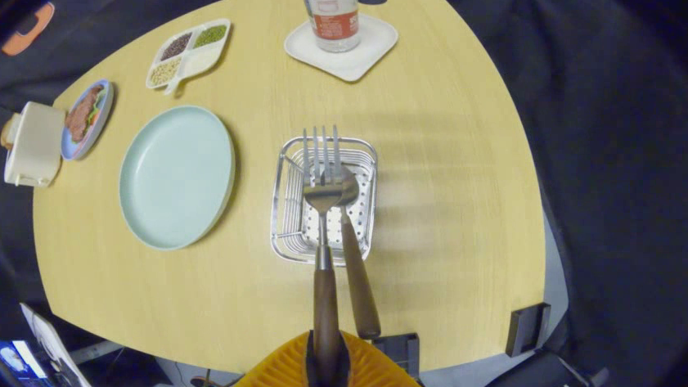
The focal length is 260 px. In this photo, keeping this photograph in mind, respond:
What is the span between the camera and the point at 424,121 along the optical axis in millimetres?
290

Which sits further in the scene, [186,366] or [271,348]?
[186,366]

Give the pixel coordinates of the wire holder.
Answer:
[288, 200]

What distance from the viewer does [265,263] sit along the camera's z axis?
27.5 centimetres

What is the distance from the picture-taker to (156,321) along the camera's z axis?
27.2cm

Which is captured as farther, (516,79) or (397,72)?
(516,79)

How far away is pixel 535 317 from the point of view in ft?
0.74

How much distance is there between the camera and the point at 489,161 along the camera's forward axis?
0.28 meters

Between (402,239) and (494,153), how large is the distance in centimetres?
16.4

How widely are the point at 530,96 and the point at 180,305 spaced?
86.7 cm

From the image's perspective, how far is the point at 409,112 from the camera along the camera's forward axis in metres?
0.29

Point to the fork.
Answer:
[322,188]

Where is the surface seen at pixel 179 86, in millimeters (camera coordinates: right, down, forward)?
(-264, -211, 335)

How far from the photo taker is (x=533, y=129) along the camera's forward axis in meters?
0.52

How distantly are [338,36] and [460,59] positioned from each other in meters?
0.17

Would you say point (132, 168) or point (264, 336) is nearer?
point (264, 336)

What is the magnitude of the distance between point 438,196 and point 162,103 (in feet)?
1.44

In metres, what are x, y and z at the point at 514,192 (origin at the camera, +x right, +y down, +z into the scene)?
(0.202, -0.006, 0.266)

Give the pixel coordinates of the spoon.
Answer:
(355, 262)

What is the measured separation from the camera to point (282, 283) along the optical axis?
0.887ft
